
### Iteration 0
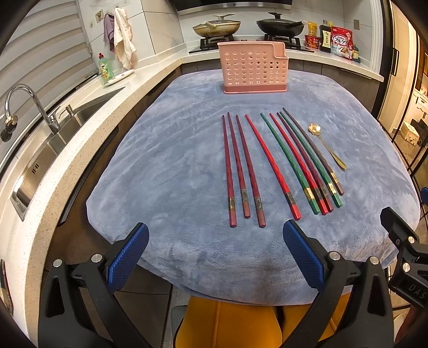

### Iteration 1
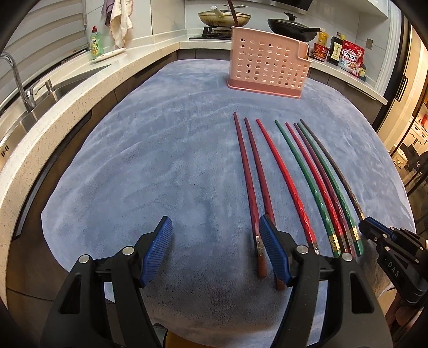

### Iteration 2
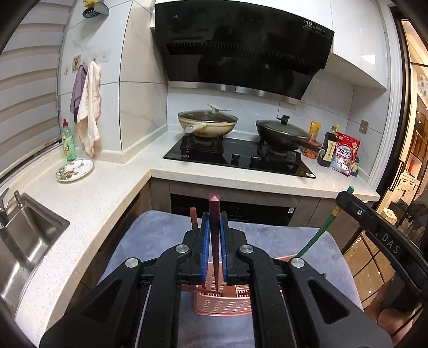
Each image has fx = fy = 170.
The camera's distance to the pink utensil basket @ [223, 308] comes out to 8.5 inches.
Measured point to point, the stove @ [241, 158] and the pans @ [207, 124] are 9.3 inches apart.
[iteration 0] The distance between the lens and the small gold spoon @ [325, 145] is 10.0 inches.
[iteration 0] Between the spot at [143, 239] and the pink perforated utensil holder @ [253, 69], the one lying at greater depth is the pink perforated utensil holder @ [253, 69].
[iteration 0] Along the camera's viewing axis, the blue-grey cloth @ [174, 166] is 10.4 inches out.
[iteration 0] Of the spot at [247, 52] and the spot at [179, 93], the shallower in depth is the spot at [247, 52].
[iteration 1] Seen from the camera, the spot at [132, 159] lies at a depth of 7.6 inches.
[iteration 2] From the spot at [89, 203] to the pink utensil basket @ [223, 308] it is 18.6 inches.
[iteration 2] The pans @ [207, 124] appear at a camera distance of 28.9 inches.
